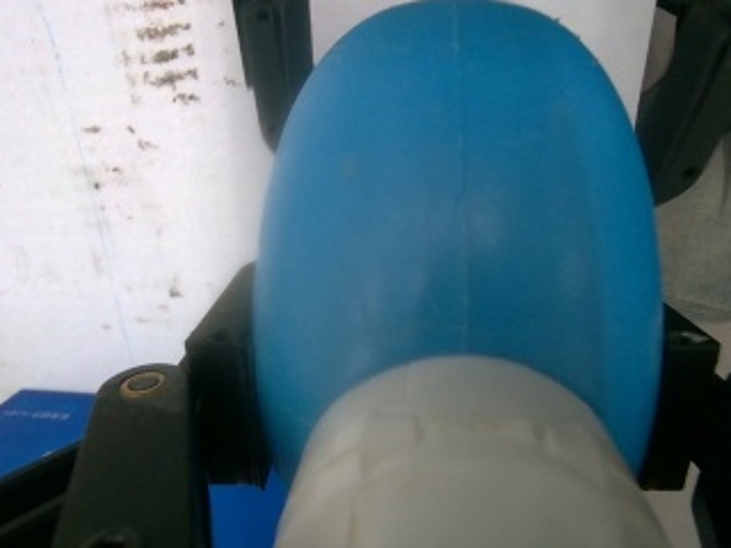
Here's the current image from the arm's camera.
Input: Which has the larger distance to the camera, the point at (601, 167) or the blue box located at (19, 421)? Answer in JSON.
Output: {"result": "blue box located at (19, 421)"}
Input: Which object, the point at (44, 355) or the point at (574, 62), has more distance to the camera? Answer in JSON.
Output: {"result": "point at (44, 355)"}
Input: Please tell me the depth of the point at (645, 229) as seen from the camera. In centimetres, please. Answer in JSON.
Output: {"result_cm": 7.2}
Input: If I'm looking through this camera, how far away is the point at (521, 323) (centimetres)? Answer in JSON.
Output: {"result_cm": 6.7}
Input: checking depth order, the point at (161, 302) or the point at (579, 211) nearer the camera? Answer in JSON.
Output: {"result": "point at (579, 211)"}
